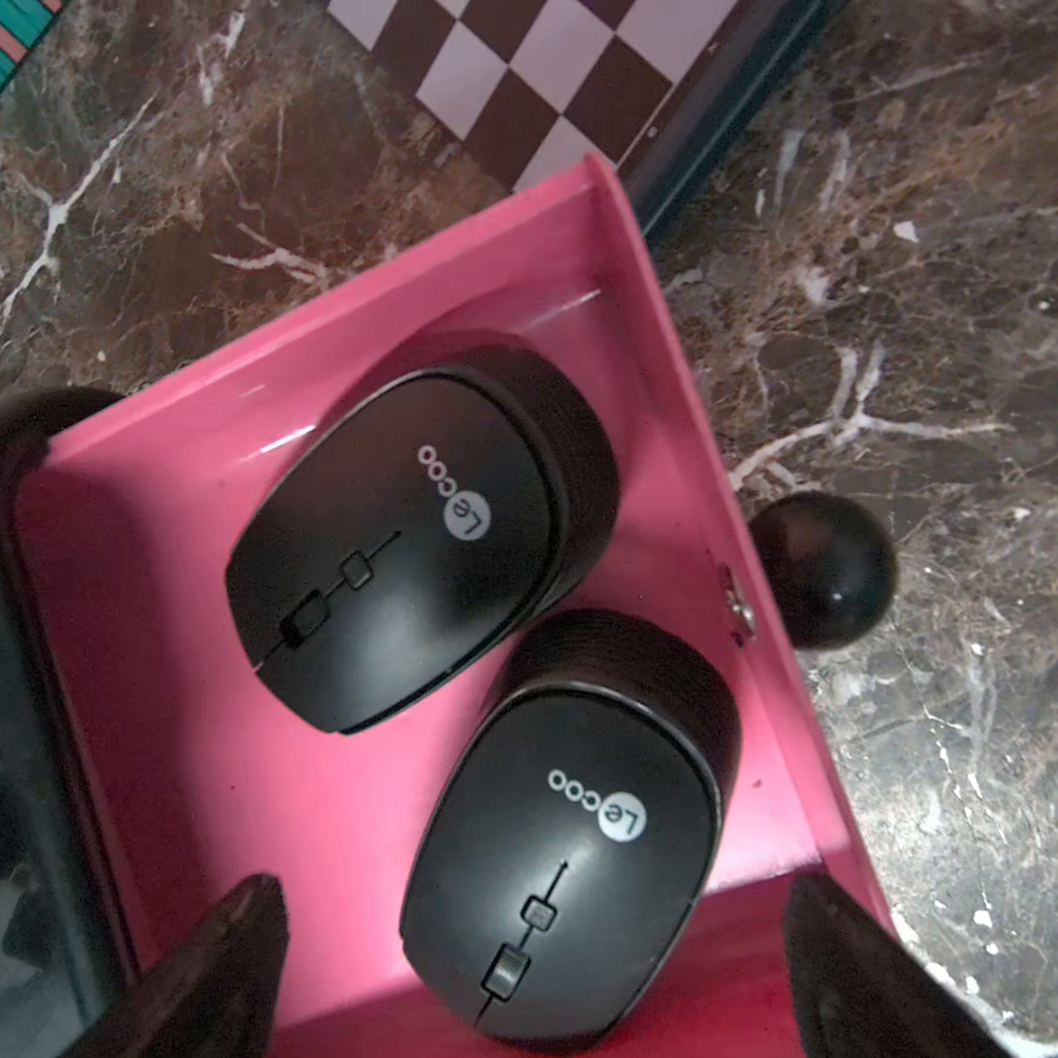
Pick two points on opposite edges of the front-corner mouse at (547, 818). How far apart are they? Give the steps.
Real size ≈ 5.5 cm
Edges: (453, 773), (700, 892)
Apparent size = √((700 − 453)² + (892 − 773)²) = 274 px
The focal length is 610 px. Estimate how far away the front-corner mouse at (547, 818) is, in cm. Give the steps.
Distance from the camera = focal length × real size ÷ apparent size = 610 × 5.5 ÷ 274 = 12.2 cm
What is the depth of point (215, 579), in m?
0.16
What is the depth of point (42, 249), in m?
0.38
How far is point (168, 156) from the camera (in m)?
0.33
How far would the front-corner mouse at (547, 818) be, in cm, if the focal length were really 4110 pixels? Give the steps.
Distance from the camera = focal length × real size ÷ apparent size = 4110 × 5.5 ÷ 274 = 82.5 cm
